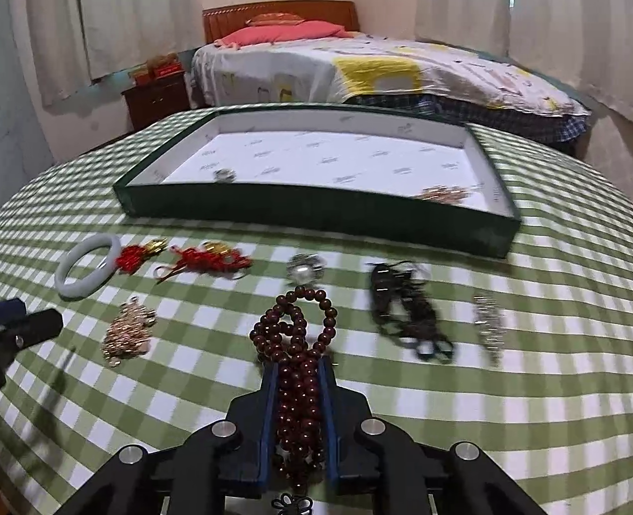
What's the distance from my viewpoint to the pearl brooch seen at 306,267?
17.1 cm

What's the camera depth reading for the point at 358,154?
31.1 cm

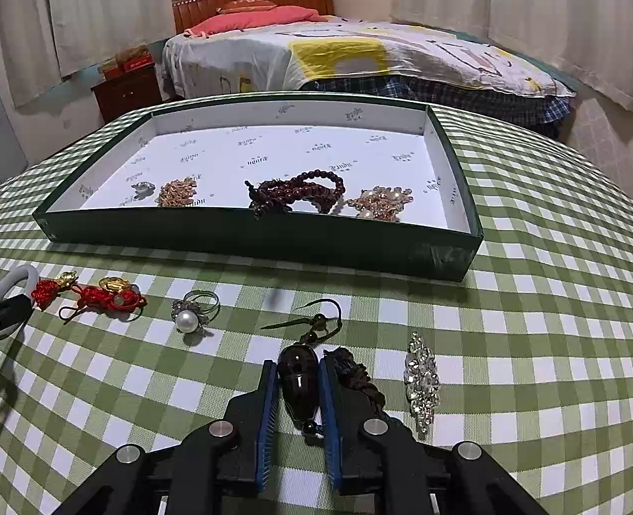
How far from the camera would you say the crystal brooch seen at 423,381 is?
11.9 cm

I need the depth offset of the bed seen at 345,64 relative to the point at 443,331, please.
38.6 cm

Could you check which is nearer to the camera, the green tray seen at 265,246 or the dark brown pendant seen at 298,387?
the dark brown pendant

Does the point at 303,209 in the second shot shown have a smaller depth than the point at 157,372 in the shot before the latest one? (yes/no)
no

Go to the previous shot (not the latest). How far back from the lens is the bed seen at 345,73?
53.7 cm

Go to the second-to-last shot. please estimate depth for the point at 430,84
61.2 cm

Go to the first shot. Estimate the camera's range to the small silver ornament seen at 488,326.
15.0 cm

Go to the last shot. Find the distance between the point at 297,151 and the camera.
26.7 cm

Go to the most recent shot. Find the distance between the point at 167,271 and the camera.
17.1 cm

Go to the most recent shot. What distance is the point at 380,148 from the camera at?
27.0 cm

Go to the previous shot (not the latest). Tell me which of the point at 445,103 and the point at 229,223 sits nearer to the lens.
the point at 229,223

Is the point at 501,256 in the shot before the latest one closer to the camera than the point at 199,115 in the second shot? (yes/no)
yes

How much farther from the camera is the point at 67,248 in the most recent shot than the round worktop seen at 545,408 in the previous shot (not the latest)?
8.4 cm

